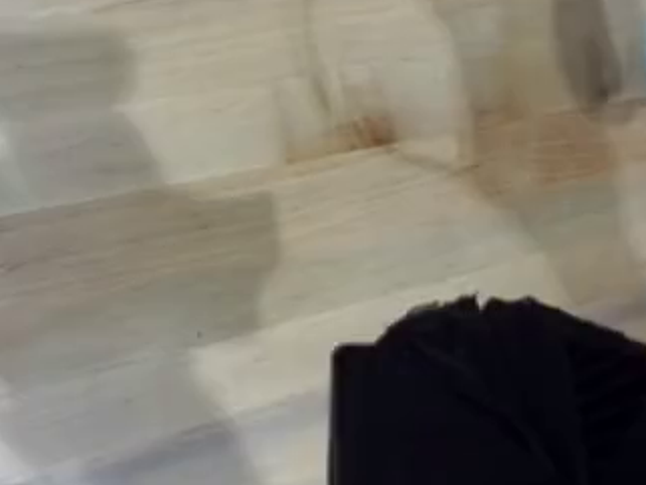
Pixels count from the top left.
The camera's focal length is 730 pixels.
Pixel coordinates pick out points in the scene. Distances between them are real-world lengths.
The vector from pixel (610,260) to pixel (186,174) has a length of 31.0 centimeters.
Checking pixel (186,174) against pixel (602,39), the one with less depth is pixel (186,174).
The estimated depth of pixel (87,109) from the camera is 37.1 centimeters.
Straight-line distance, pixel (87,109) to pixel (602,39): 33.7 centimeters.
